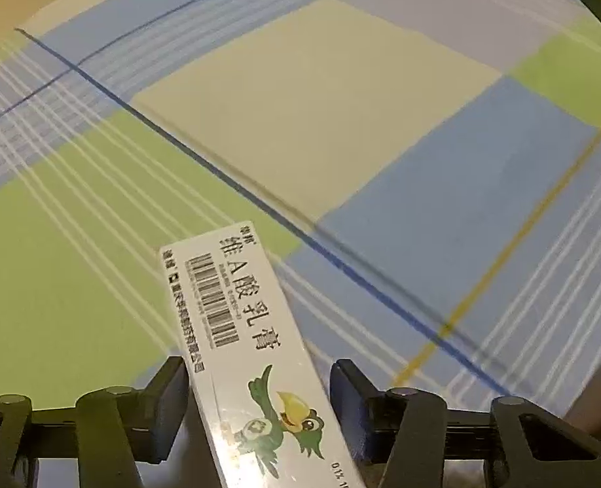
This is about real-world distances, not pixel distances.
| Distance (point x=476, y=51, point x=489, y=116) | 0.07 meters |
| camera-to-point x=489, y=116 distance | 0.25 meters |
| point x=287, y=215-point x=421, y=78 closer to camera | Point x=287, y=215 |
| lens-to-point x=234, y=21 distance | 0.32 meters |
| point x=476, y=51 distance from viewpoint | 0.29 meters |
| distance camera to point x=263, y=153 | 0.24 meters |
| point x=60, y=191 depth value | 0.23 meters |
